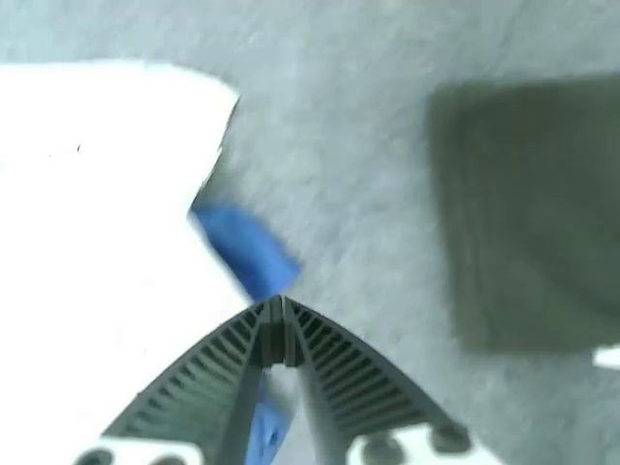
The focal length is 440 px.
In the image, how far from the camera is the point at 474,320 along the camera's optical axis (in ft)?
0.850

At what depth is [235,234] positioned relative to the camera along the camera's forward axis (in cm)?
26.1

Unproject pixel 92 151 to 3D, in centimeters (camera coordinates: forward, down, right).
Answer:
(26.2, -4.9, -12.9)

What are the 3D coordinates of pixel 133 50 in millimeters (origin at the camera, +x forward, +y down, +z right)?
(277, -116, -111)

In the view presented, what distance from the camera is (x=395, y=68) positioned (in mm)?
261

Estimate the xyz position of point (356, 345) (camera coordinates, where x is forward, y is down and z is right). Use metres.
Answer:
(0.107, 0.027, 0.012)

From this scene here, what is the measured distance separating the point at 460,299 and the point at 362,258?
6.2cm

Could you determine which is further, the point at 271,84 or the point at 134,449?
the point at 271,84

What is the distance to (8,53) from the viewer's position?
0.934ft

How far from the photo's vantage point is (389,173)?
26.2 cm

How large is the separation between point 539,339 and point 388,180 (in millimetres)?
127

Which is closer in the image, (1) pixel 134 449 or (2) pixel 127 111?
(1) pixel 134 449

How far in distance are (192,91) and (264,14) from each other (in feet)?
0.213

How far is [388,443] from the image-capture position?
0.075m

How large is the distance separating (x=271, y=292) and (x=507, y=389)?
0.493 feet

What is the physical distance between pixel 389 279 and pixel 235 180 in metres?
0.112

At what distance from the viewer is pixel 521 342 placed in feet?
0.842

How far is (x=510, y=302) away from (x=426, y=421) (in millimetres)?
200

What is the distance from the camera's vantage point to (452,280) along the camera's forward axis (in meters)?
0.259

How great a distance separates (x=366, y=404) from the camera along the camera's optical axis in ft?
0.286

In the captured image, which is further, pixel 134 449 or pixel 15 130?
pixel 15 130
